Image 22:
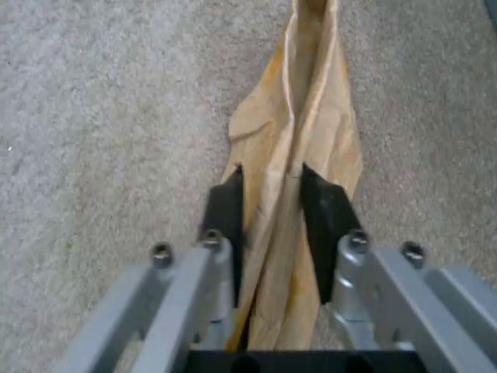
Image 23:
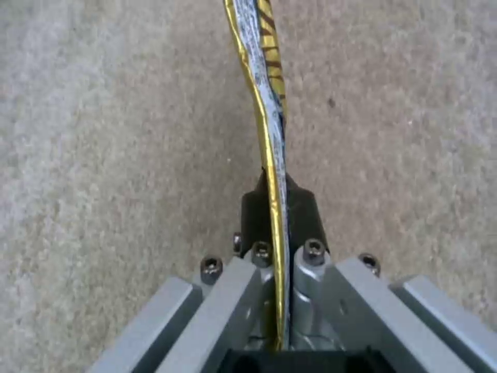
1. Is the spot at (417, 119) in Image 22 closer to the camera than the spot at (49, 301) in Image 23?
no
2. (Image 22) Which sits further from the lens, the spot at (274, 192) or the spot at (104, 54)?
the spot at (104, 54)
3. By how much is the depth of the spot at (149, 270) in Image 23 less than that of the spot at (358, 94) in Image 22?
44 mm
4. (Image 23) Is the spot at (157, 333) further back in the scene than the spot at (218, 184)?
no
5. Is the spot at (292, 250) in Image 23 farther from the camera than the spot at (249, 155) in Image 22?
no
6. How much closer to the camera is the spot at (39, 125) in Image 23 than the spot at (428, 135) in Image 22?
25 mm
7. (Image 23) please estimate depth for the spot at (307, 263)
roughly 91 mm
